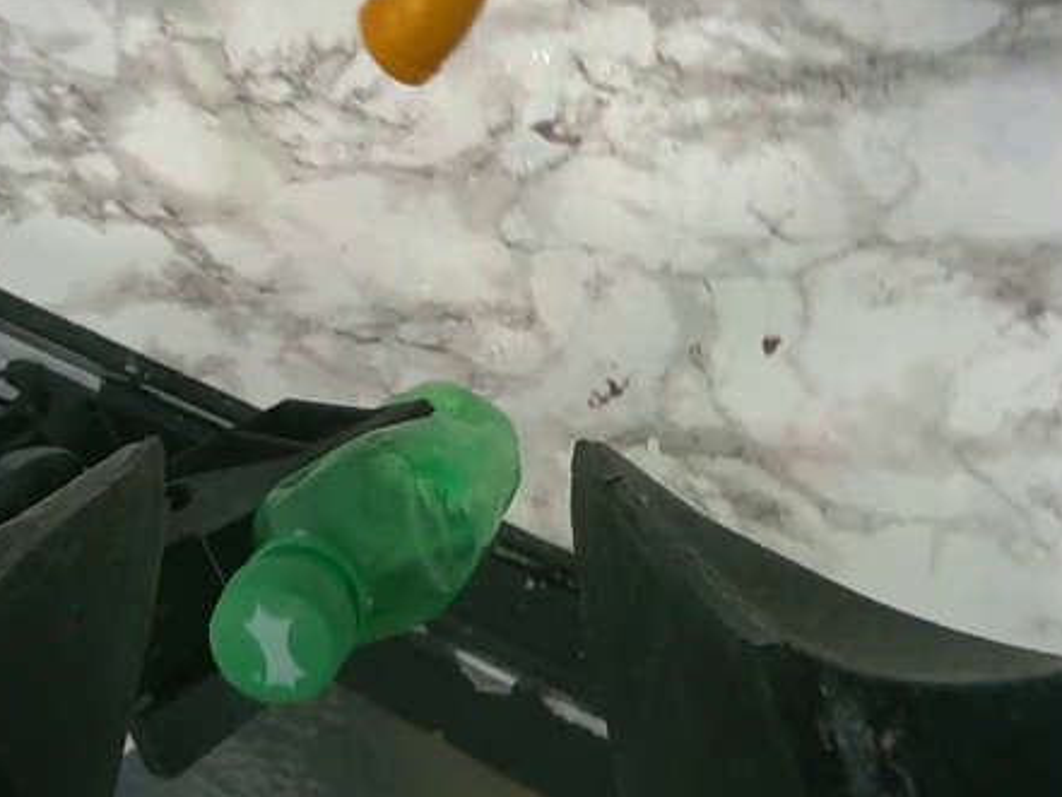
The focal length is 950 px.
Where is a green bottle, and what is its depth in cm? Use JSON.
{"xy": [376, 533], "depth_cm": 23.3}
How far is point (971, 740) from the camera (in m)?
0.047
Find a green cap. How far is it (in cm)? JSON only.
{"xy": [285, 617], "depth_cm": 19.9}
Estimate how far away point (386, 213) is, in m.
0.531
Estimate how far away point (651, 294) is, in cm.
46.5
